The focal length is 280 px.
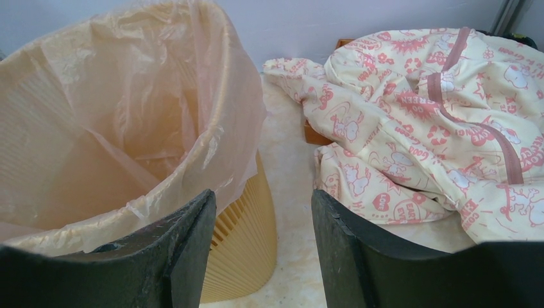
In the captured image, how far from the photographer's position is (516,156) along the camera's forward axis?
34.0cm

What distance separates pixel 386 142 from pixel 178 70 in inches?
11.02

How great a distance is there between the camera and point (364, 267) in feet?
0.229

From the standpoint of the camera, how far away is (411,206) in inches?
14.53

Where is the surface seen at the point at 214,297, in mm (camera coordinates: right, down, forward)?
(-72, 177, 345)

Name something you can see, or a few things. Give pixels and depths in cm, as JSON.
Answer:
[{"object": "patterned cloth", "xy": [436, 109], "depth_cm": 35.7}]

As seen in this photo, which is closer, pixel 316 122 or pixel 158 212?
pixel 158 212

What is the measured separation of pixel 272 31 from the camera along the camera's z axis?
62.1 centimetres

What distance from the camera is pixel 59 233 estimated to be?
13.0 centimetres

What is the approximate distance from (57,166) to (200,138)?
0.238m

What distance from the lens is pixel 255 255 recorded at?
30.6 centimetres

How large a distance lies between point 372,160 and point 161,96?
0.296 metres

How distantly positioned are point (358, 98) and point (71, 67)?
36.3 cm

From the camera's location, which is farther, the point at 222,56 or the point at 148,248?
the point at 222,56

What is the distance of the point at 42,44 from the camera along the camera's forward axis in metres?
0.279

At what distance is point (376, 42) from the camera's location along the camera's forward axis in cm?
54.6

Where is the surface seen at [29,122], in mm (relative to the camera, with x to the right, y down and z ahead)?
(-245, -34, 277)

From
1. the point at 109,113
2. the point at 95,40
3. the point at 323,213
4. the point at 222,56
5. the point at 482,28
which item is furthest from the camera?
the point at 482,28
